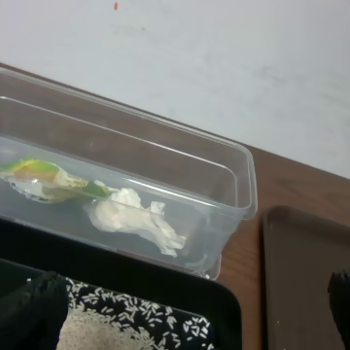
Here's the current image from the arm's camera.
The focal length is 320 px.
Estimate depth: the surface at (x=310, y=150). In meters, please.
0.616 meters.

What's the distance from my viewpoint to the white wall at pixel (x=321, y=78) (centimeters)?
54.6 centimeters.

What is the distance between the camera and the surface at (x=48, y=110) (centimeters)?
39.2 centimeters.

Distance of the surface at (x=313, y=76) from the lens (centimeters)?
54.6 centimeters.

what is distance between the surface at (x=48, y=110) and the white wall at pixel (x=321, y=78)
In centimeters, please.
45.2 centimeters.

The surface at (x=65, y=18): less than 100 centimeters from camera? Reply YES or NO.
YES.

